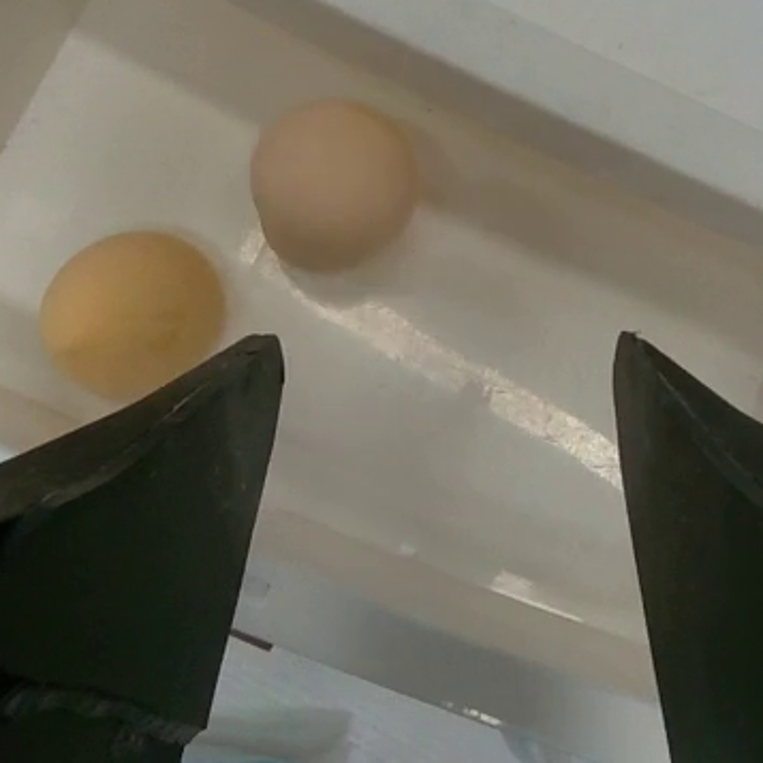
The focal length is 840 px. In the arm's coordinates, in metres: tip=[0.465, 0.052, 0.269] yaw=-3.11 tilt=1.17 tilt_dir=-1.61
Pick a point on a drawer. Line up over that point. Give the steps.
Drawer: pixel (503, 400)
Going straight down, the gripper lands at: (405, 407)
Gap right in the picture: about 0.027 m
Gap up in the picture: about 0.002 m
Picture right, in the arm's axes = (cos(yaw), sin(yaw)) = (cos(-3.11), sin(-3.11)) = (-1.000, -0.032)
Picture up, in the arm's axes = (-sin(yaw), cos(yaw)) = (0.032, -1.000)
Move = gap right * picture right + gap up * picture up = 0.027 * (-1.000, -0.032) + 0.002 * (0.032, -1.000) = (-0.027, -0.003) m
Goal = tip + move = (0.465, 0.052) + (-0.027, -0.003) = (0.438, 0.049) m
Distance to move = sqrt((-0.027)^2 + (-0.003)^2) = 0.027 m
Lined up before the move (within 0.02 m)? 0.027 >= 0.02, so no
